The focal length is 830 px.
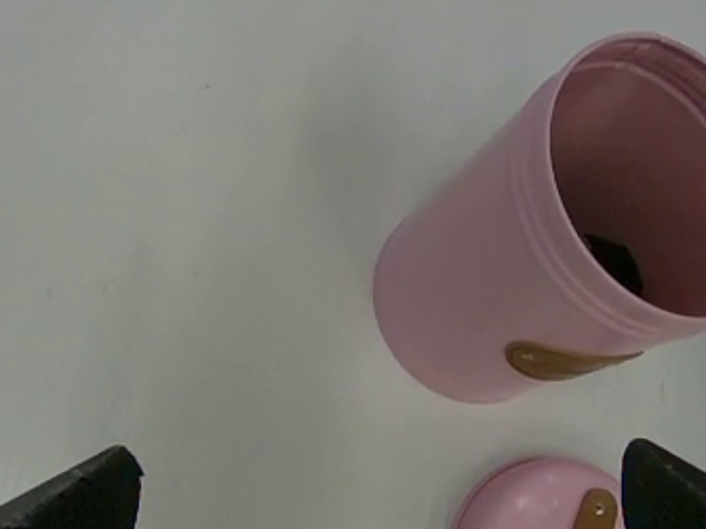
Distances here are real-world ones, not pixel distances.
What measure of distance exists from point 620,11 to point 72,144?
1.104 feet

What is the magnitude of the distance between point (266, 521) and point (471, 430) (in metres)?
0.11

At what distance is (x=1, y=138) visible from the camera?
0.37 m

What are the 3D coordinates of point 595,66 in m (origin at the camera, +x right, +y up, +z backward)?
(0.087, 0.071, -0.304)

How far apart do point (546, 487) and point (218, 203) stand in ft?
0.66

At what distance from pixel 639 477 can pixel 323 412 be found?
0.824 ft

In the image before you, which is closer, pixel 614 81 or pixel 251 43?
pixel 614 81

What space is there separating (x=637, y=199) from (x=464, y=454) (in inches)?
5.56

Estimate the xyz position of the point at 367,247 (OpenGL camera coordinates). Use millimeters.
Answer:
(7, 8, -409)

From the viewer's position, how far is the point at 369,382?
1.267 feet

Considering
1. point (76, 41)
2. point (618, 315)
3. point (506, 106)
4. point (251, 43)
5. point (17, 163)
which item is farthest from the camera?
point (506, 106)

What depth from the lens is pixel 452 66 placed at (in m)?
0.46

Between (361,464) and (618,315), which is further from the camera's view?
(361,464)

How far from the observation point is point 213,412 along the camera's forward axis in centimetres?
35.8

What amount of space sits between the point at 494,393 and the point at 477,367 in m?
0.03

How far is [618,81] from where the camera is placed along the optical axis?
0.32 meters

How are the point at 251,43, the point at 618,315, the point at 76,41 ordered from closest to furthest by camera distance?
the point at 618,315 < the point at 76,41 < the point at 251,43

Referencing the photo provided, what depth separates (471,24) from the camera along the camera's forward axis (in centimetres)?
47.6

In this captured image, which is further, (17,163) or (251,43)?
(251,43)

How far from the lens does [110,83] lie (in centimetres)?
39.4

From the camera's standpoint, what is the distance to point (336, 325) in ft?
1.28

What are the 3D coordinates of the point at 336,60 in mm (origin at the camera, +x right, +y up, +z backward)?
(-8, 104, -439)

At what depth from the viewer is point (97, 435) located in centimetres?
34.0
